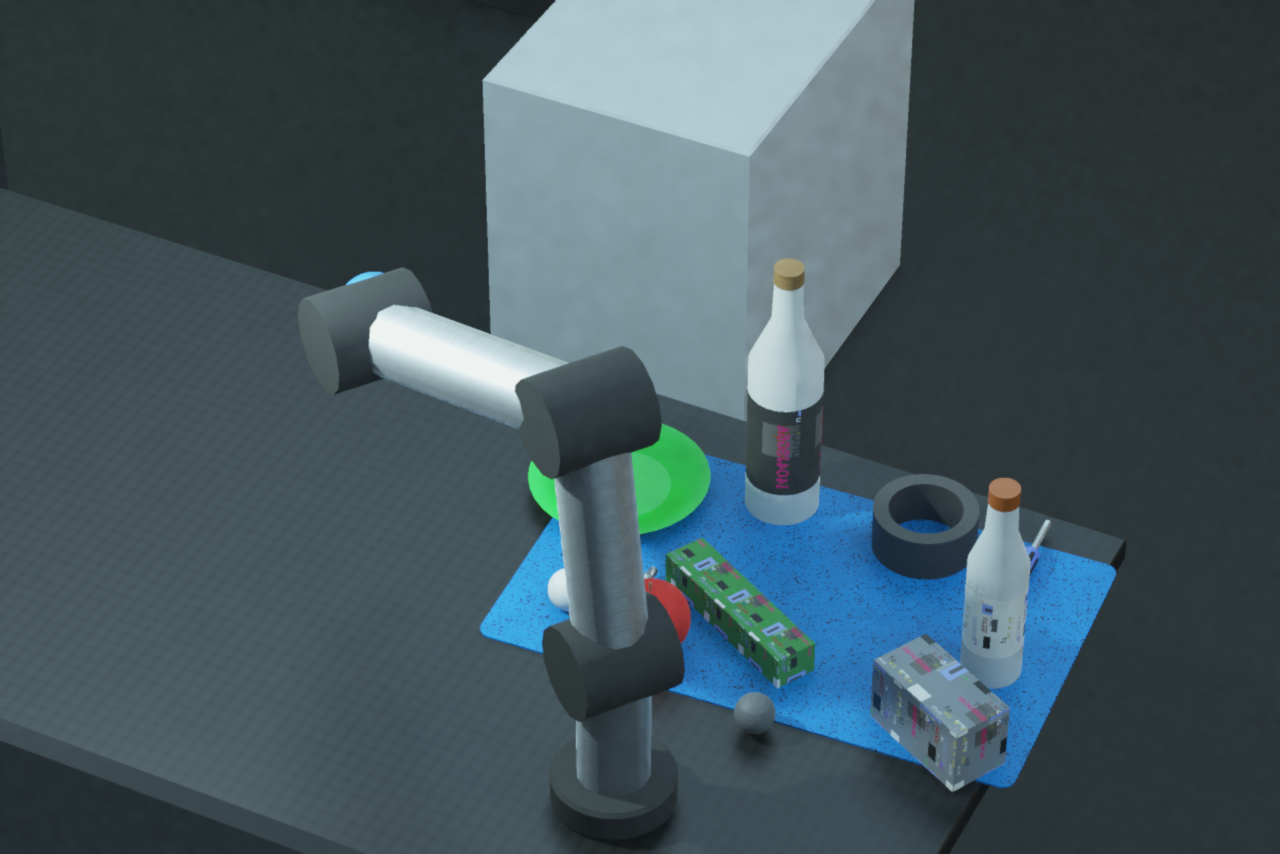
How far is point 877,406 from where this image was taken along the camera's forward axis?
17.867ft

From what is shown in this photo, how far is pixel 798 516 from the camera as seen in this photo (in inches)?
152.68

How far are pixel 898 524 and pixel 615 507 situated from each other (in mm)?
597

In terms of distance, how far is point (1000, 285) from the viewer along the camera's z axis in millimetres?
5662

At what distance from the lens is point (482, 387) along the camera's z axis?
11.044ft

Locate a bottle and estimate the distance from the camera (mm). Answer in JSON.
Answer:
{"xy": [997, 592], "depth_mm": 3617}

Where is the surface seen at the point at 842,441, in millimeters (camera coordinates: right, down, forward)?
(286, 20, 5386)

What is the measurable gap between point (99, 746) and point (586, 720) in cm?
49.2

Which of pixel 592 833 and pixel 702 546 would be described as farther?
pixel 702 546

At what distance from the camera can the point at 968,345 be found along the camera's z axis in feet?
18.22

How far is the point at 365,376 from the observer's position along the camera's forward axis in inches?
136.34

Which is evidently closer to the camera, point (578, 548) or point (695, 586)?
point (578, 548)

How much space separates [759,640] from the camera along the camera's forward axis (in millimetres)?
3695

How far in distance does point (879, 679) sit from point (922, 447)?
177.4cm

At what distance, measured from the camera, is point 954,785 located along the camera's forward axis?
3.58 metres

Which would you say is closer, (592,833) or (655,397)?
(655,397)

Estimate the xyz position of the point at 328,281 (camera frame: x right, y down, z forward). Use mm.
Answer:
(-463, -216, 5670)

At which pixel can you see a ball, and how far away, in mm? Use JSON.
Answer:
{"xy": [754, 713], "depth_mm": 3623}

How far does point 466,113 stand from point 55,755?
3226mm
